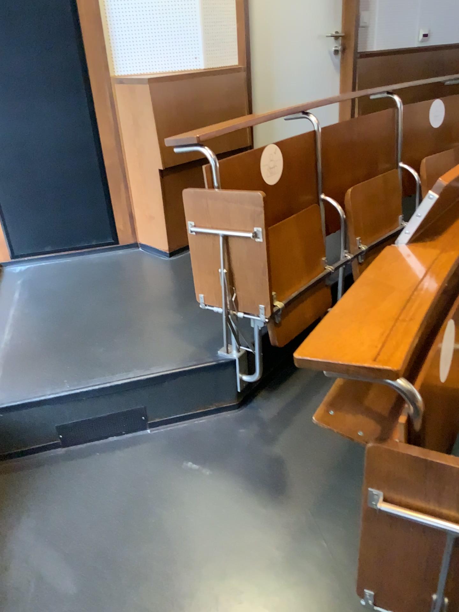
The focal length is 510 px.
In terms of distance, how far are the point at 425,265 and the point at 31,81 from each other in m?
2.11

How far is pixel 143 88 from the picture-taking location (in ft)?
8.03

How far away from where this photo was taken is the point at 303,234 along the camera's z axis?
1.94 metres

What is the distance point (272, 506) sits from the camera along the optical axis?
1.51 m

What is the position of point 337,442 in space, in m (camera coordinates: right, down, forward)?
(0.37, 0.49, 1.73)

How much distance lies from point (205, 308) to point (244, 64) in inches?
61.1

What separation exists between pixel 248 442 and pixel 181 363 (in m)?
0.36

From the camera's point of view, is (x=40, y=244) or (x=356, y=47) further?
(x=356, y=47)

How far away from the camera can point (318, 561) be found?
134 cm

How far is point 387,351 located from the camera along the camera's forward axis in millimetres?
839

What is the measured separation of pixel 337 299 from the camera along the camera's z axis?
1899 millimetres

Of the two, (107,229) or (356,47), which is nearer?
(107,229)

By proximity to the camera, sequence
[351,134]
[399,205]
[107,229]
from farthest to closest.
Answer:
[107,229] > [399,205] > [351,134]

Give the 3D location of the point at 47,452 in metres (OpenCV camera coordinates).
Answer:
(-0.63, 0.54, 1.78)

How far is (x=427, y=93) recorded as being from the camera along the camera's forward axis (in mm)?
2604

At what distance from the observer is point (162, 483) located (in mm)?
1629

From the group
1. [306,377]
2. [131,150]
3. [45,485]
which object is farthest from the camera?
[131,150]

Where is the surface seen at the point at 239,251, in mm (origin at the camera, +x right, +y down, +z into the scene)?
(33, -152, 1596)

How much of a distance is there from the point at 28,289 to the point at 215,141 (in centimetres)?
117

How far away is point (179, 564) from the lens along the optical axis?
1.37 m

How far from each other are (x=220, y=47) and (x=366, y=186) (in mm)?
1104

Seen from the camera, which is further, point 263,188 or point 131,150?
point 131,150

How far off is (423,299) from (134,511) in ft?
3.51
